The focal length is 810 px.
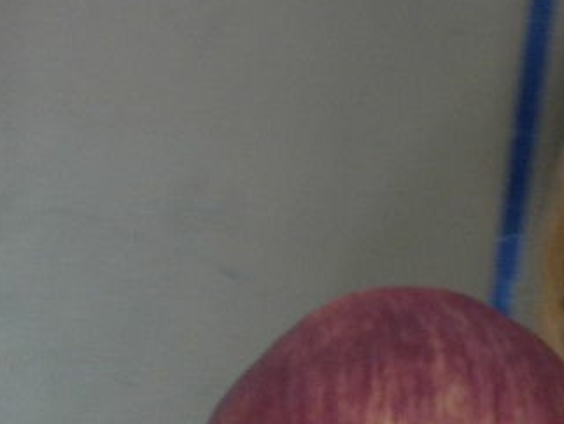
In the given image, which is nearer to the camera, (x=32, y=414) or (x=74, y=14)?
(x=74, y=14)

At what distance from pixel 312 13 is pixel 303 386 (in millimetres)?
179

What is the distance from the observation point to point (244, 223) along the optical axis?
0.31 meters

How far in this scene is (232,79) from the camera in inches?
11.89

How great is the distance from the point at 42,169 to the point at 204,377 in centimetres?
10.0

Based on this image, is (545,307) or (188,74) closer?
(545,307)

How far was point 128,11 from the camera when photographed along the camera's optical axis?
296mm

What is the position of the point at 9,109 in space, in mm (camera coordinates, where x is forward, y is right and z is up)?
(302, -98, 37)

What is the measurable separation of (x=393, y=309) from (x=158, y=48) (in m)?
0.17

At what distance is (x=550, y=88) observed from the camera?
306 mm

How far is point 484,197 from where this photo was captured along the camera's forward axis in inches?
12.32

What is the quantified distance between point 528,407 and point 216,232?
0.605 feet

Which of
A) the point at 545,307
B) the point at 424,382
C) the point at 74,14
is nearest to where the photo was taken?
the point at 424,382

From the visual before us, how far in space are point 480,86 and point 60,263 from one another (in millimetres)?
172

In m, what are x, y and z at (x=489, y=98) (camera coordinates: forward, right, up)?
(0.306, 0.079, 0.043)

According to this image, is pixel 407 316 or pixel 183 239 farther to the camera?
pixel 183 239

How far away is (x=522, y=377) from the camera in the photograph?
148 millimetres

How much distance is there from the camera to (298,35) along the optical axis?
0.30 metres

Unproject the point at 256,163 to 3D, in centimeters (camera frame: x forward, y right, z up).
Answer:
(30.8, -0.9, 1.8)

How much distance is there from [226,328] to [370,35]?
0.12 m

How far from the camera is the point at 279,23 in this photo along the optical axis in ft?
0.98

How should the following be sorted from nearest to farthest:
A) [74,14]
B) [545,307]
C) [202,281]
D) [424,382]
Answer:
[424,382] < [545,307] < [74,14] < [202,281]

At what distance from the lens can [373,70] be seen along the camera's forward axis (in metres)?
0.30
